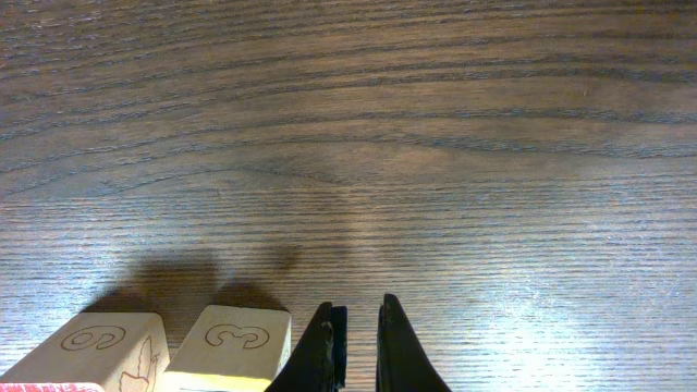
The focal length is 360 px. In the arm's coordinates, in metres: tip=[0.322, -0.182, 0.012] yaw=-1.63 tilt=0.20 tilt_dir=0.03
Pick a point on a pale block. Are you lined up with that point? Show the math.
Pale block: pixel (233, 353)
Where the gripper would land: (347, 282)
Gap right in the picture ≈ -0.031 m
Gap up in the picture ≈ -0.013 m
Picture right, in the arm's axes = (cos(yaw), sin(yaw)) = (cos(-1.63), sin(-1.63)) = (-0.059, -0.998)
Picture up, in the arm's axes = (-sin(yaw), cos(yaw)) = (0.998, -0.059)
Move = gap right × picture right + gap up × picture up = -0.031 × (-0.059, -0.998) + (-0.013) × (0.998, -0.059) = (-0.011, 0.032) m
Goal = tip + move = (0.322, -0.182) + (-0.011, 0.032) = (0.311, -0.150) m
Length of the move = √((-0.011)² + 0.032²) = 0.034 m
Lined up (within 0.02 m)? 0.034 ≥ 0.02, so no
